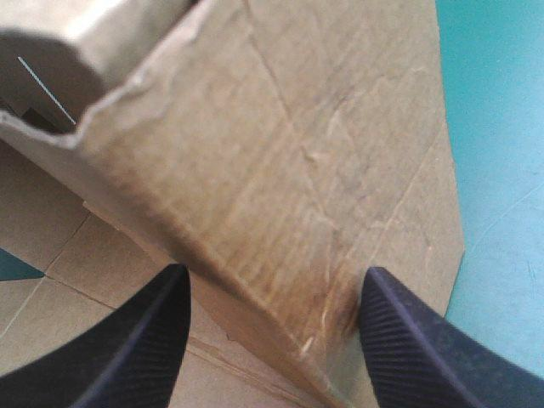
distance camera the box at pixel (280, 170)
Report lengths in m. Round it. Reply in plain English.
=> Seen from the camera, the box at pixel (280, 170) lies at a depth of 0.09 meters.
Estimate the distance from the camera to the spot at pixel (162, 167). Report lengths in m. Round it. Reply in plain English.
=> The z-distance from the camera to the spot at pixel (162, 167) is 0.07 meters.
Is it the spot at pixel (331, 63) or the spot at pixel (478, 22) that's farther from the camera? Reply in plain English.
=> Of the spot at pixel (331, 63) and the spot at pixel (478, 22), the one sitting further away is the spot at pixel (478, 22).
From the viewpoint of this shot, is the spot at pixel (379, 148) under 0.07 meters away? True or false?
=> false
